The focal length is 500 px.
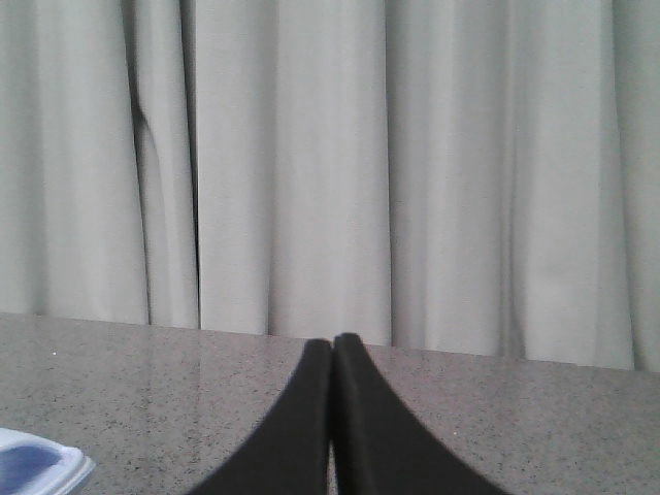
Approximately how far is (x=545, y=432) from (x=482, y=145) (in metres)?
0.325

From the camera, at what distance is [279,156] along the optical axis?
26.58 inches

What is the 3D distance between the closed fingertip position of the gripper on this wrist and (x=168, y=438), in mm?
375

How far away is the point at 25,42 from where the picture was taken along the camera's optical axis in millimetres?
706

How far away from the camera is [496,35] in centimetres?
60.3

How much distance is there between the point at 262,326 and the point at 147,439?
0.269 metres

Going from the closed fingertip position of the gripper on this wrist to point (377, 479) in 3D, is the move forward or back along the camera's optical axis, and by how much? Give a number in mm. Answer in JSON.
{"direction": "back", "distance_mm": 54}

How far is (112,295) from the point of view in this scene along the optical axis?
0.713m

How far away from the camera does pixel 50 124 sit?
71.9 cm

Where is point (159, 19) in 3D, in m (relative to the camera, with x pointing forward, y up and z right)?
(0.646, 0.276, -0.222)

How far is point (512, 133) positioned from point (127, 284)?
54.9 cm

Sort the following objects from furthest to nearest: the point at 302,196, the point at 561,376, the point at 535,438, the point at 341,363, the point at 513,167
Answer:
the point at 302,196
the point at 513,167
the point at 561,376
the point at 535,438
the point at 341,363

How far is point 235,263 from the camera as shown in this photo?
67.2 cm

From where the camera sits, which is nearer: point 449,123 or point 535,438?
point 535,438

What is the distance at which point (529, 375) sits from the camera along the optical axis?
58.1 cm

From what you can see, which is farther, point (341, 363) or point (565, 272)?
point (565, 272)

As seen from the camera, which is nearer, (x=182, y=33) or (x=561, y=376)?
(x=561, y=376)

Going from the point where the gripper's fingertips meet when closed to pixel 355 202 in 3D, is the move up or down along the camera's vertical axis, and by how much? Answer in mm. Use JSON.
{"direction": "up", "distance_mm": 75}

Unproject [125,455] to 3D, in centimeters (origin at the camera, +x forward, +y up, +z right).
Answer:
(40.9, -17.6, -16.8)

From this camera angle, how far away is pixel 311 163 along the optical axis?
66.7 cm

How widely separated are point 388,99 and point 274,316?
0.328m

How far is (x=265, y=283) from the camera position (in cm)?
68.4

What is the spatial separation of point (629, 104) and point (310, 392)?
2.034 feet

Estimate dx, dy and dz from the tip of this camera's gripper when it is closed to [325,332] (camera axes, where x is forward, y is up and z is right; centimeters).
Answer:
(56.5, -9.8, -1.2)

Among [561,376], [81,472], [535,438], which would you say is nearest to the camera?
[81,472]

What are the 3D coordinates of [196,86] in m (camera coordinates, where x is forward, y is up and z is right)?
(0.646, 0.192, -0.175)

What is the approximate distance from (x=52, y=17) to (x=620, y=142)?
0.743 meters
